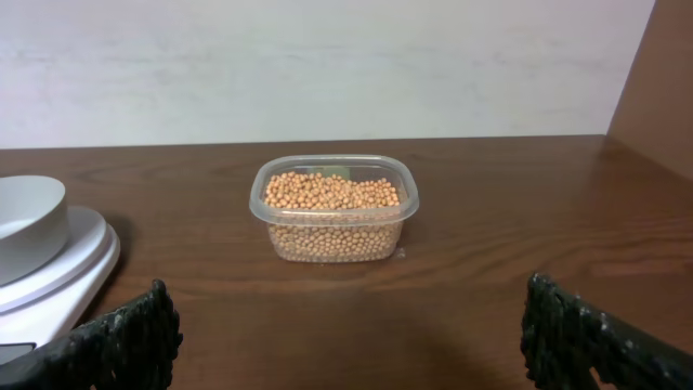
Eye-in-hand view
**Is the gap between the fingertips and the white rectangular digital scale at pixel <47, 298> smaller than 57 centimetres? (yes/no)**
Yes.

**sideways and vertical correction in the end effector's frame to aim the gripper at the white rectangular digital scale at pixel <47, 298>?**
24.0 centimetres to the left, then 12.3 centimetres down.

